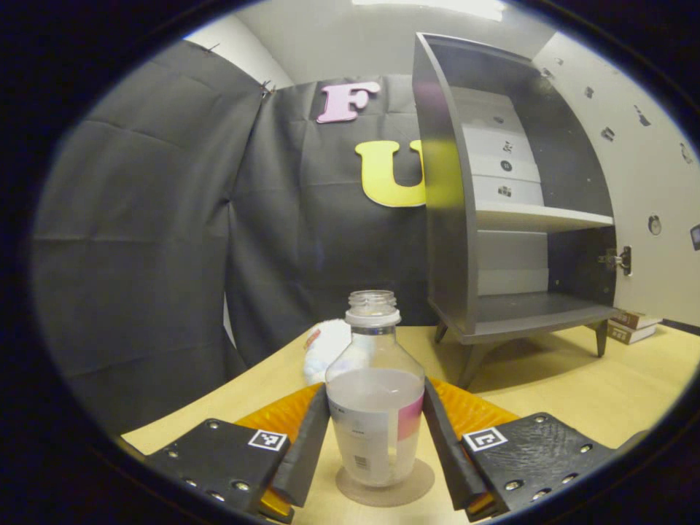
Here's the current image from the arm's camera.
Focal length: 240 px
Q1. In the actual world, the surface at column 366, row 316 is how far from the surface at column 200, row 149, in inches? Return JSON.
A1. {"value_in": 38.9}

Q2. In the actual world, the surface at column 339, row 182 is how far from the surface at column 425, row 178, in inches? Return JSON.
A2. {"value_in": 13.4}

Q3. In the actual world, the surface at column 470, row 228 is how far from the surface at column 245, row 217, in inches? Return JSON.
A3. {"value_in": 33.1}

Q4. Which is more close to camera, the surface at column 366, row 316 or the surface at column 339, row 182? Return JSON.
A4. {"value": "surface at column 366, row 316"}

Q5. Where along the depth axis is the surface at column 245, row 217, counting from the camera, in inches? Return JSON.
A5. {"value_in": 34.1}

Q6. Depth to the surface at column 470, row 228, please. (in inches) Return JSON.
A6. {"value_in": 11.6}

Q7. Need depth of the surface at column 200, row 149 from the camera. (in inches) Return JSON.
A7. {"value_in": 26.6}

